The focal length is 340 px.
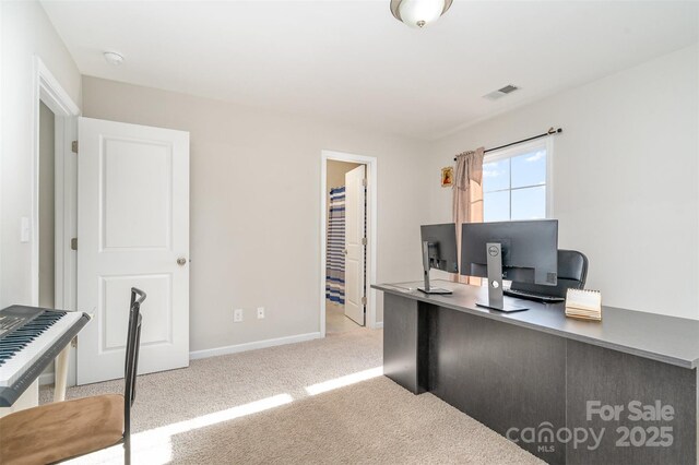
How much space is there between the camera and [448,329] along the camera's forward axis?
2406 mm

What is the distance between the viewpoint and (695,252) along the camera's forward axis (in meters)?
2.32

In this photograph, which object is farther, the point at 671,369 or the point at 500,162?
the point at 500,162

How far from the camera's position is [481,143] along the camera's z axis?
3883mm

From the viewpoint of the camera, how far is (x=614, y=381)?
1.49 m

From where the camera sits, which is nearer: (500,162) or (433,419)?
(433,419)

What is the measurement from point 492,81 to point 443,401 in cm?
262

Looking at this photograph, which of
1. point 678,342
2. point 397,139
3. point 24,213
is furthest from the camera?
point 397,139

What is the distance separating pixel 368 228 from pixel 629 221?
2.57m

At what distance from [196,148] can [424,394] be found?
2.92 metres

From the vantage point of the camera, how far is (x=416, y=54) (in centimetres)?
246

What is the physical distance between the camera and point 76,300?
8.59 ft

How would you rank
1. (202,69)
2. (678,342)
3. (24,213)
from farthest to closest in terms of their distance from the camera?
(202,69)
(24,213)
(678,342)

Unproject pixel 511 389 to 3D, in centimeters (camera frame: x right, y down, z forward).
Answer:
(95, 91, 196)

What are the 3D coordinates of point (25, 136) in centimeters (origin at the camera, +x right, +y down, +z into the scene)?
(-168, -49, 174)

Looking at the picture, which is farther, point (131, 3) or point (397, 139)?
point (397, 139)

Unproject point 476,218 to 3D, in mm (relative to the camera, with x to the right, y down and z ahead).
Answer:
(1456, -156, 3842)

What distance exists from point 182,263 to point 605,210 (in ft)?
11.9

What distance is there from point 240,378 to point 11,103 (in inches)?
89.3

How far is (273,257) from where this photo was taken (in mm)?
3570

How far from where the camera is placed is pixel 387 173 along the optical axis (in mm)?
4324

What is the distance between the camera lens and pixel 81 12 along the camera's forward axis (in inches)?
79.7

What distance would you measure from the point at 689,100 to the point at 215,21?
3250 mm
